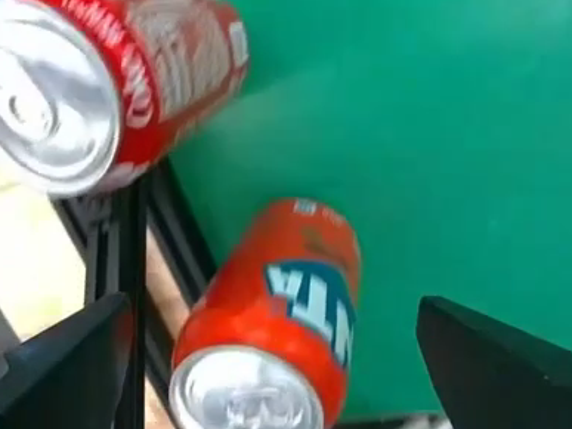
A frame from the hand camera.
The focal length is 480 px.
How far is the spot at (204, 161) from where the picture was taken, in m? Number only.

0.259

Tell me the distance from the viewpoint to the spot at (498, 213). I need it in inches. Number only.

9.5

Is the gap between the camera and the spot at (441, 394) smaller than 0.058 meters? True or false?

False

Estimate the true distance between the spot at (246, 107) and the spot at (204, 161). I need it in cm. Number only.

3.9

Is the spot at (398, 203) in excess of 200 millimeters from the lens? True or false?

True

